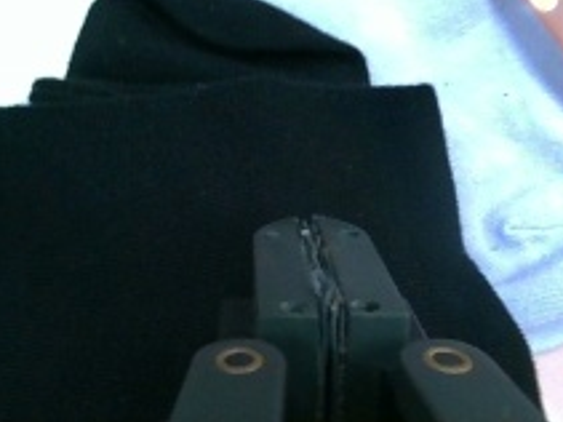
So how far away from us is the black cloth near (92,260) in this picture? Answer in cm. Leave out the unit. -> 12.3
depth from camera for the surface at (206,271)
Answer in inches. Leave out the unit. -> 4.2
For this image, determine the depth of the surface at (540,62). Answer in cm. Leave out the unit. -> 15.8
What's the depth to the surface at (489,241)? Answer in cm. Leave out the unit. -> 15.4
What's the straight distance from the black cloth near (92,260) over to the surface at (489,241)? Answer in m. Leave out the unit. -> 0.100
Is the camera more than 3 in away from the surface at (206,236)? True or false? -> true
